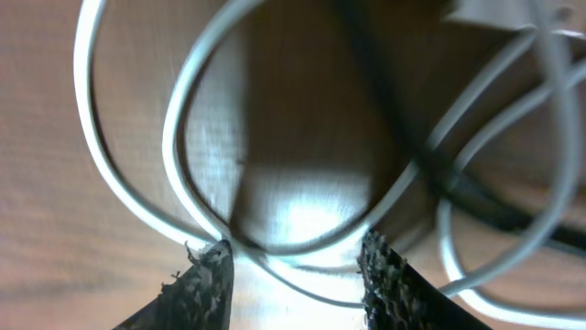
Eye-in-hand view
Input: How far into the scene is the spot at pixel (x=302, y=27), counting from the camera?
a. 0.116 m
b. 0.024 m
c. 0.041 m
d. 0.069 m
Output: d
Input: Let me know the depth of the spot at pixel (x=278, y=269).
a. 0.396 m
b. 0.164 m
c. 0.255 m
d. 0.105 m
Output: d
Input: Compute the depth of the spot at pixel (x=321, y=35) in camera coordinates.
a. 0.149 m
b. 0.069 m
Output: b
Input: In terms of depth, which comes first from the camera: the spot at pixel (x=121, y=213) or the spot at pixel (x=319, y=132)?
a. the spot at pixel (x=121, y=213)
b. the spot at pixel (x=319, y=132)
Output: b
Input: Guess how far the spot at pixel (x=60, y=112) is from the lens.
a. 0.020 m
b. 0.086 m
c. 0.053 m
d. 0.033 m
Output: b
